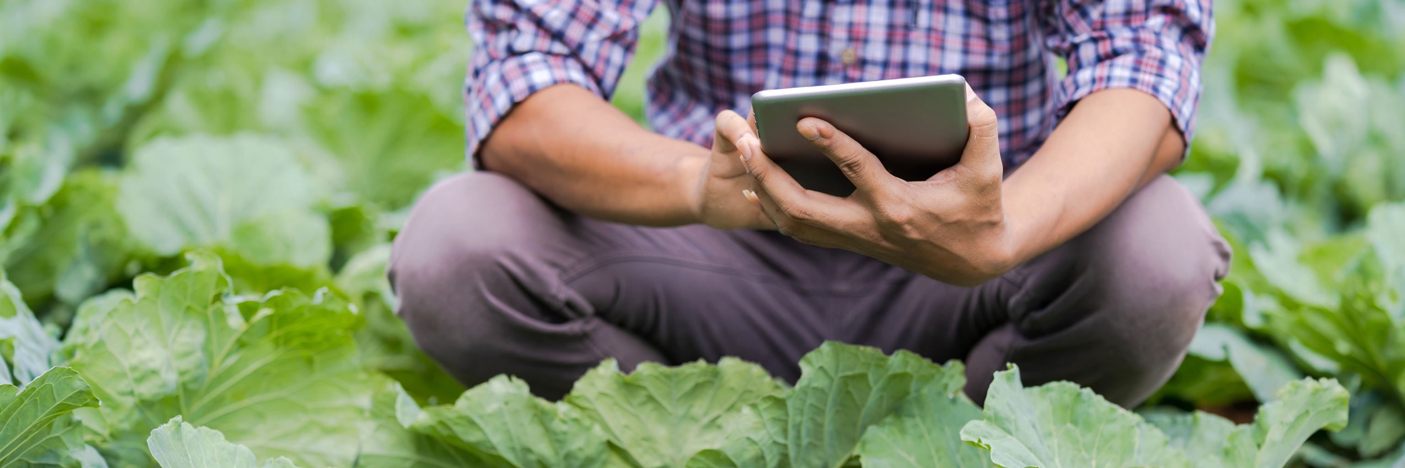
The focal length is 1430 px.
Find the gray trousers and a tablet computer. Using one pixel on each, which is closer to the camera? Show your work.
Gray trousers: at (788, 295), depth ~ 153.2 cm
Tablet computer: at (873, 123), depth ~ 113.2 cm
Compare the depths: 113.2 < 153.2
Answer: tablet computer
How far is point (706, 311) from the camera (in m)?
1.509
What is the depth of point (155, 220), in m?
1.972
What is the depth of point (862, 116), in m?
1.125
